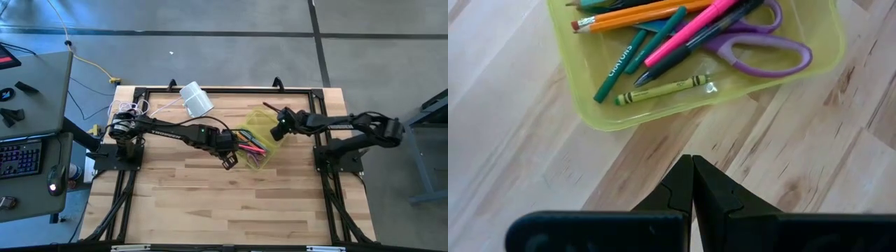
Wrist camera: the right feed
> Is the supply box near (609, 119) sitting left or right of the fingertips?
left
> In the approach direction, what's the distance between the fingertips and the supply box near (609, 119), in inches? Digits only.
3.6
